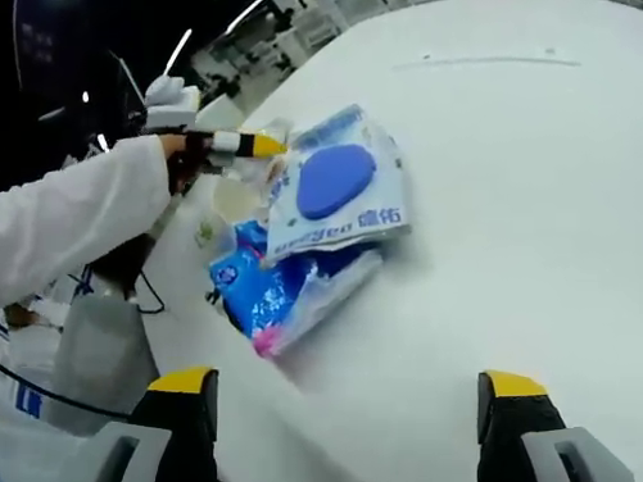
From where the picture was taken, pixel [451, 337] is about 5.3 inches away.
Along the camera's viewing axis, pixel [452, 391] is 4.6 inches out.
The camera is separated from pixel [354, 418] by 5.5 inches.
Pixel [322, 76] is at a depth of 21.5 inches.
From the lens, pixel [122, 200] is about 8.6 inches away.
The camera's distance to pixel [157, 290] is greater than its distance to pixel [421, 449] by 12.8 inches.
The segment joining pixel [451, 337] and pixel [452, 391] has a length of 1.2 inches.
